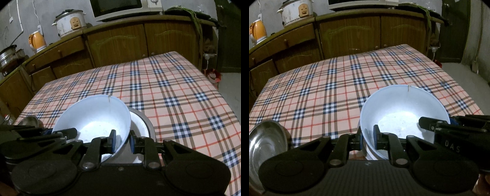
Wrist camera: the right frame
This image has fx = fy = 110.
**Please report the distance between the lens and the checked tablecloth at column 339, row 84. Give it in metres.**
0.370m

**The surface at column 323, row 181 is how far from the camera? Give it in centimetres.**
4.2cm

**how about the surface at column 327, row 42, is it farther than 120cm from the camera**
no

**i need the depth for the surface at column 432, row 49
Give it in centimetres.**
68.6cm

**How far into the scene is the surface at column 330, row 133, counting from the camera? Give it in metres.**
0.242m

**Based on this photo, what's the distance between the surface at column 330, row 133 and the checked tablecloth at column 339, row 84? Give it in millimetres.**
185mm

